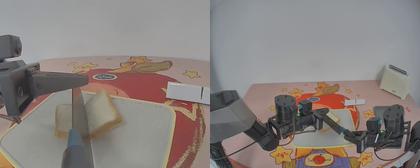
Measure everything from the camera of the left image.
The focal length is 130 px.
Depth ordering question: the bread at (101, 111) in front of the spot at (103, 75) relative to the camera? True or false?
True

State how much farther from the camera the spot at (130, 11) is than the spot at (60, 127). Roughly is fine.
8 inches, approximately.

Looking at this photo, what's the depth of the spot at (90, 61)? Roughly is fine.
It's about 17 inches away.

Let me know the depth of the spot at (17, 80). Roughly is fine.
It's 4 inches away.

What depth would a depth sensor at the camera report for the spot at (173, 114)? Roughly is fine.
7 inches, roughly.

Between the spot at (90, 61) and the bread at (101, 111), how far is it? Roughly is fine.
11 inches or so.

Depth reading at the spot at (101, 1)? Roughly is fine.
That's 15 inches.

